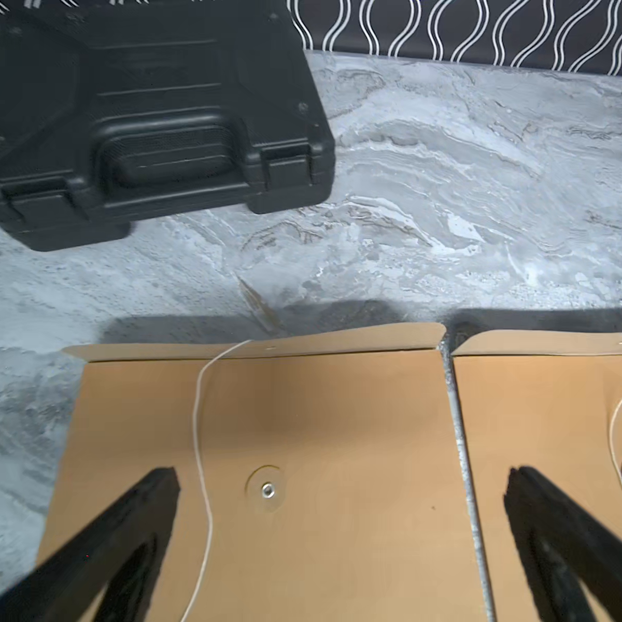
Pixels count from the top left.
Question: Do we move right or left to line up with the black case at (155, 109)?
A. left B. right
Answer: A.

Question: Please report the distance between the lens and the black case.
A. 240 mm B. 159 mm C. 363 mm D. 105 mm
Answer: A.

Question: Up-down offset from the TCP line to the black case, per the wrist camera?
A. up by 87 mm B. down by 87 mm
Answer: A.

